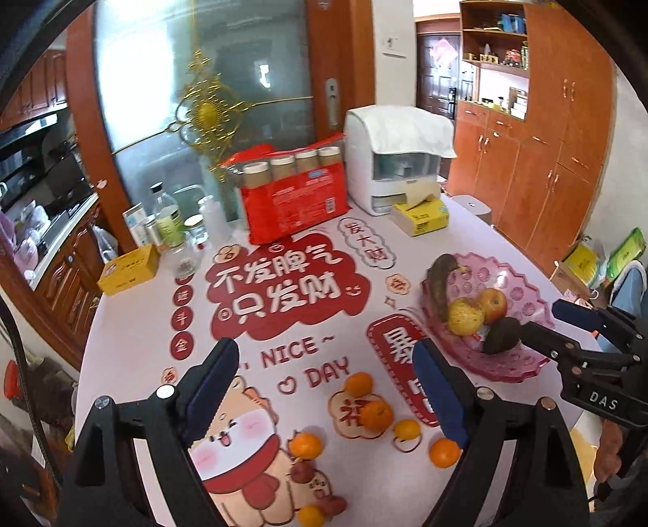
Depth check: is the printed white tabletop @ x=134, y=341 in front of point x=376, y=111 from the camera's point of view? yep
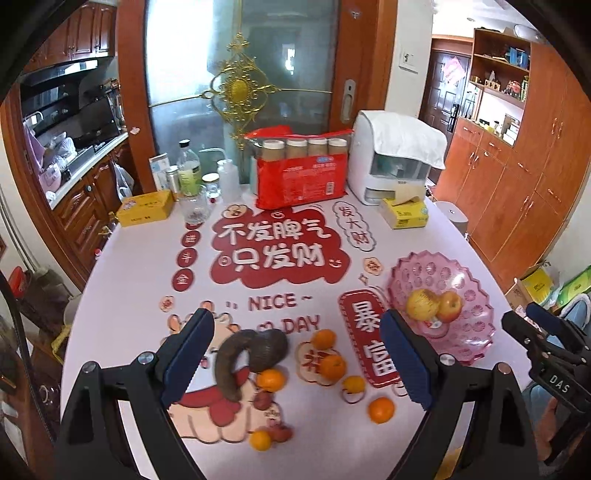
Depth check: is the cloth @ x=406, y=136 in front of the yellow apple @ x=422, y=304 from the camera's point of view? nope
